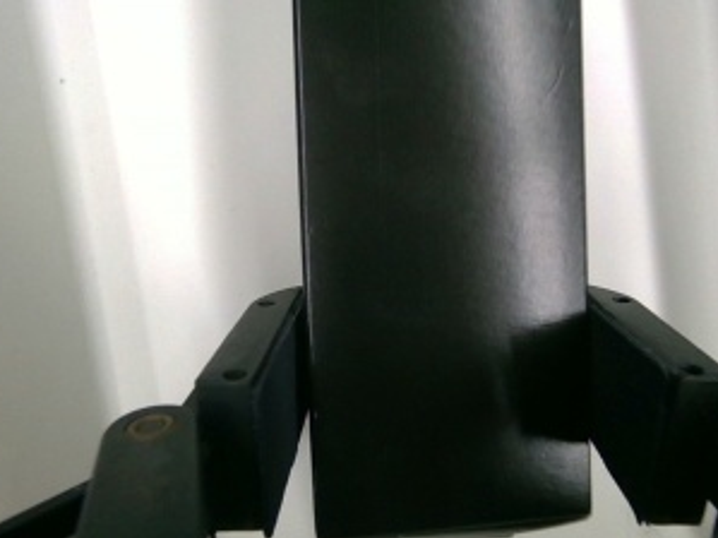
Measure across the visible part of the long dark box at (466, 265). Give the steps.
True size ≈ 4.6 cm
Opposite edges: (305, 270), (583, 263)
Apparent size = sqrt((583 - 305)^2 + (270 - 263)^2) = 278 px
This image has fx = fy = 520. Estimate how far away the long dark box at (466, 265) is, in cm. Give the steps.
Depth = focal length * true size / apparent size = 520 * 4.6 / 278 = 8.6 cm
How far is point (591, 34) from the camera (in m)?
0.149
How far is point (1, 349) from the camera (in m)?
0.112
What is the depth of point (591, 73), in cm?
14.9
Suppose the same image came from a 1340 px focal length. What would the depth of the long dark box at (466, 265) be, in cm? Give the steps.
Depth = focal length * true size / apparent size = 1340 * 4.6 / 278 = 22.2 cm
